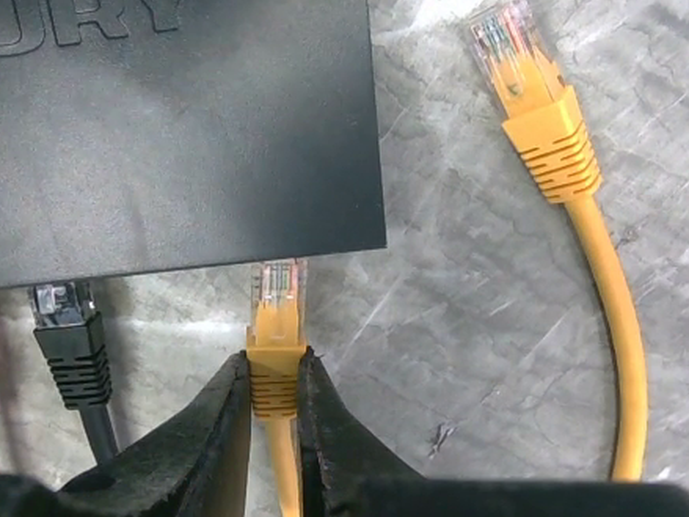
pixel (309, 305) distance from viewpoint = 6.0 in.
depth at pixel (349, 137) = 4.5 in.
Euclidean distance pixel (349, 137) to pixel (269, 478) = 3.8 in.
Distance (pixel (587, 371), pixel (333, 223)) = 3.2 in.
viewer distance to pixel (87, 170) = 4.4 in.
